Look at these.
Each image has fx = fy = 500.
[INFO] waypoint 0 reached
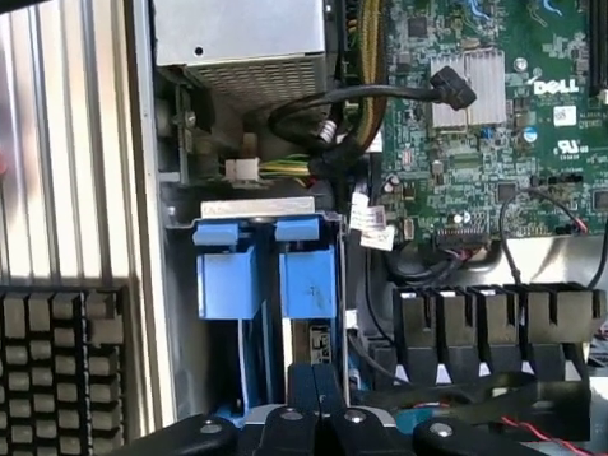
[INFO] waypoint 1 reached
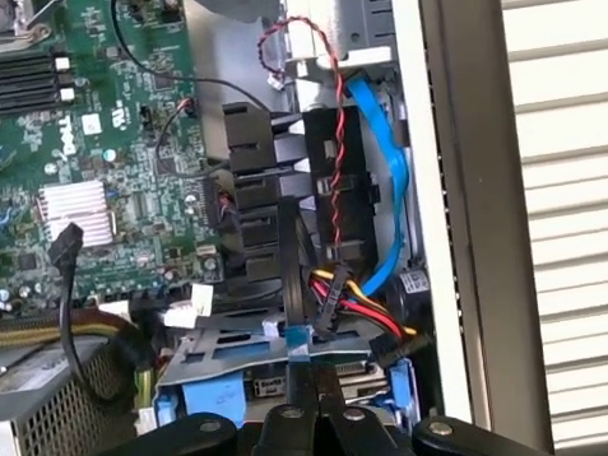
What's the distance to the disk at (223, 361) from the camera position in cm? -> 24.1cm.
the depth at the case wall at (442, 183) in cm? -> 21.3cm.
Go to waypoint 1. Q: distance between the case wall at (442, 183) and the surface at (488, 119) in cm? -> 3.2cm.
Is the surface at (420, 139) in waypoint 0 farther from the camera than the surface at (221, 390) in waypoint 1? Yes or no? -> Yes.
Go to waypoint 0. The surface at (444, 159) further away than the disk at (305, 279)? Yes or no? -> Yes.
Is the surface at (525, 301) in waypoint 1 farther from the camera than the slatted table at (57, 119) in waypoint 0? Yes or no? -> No.
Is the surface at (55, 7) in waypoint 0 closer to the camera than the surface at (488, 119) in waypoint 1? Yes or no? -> No.
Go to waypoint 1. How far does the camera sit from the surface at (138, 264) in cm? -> 35.1cm.
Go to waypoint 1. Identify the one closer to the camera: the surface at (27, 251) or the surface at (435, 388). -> The surface at (435, 388).
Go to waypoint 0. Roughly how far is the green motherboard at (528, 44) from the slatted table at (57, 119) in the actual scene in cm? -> 32.6cm.
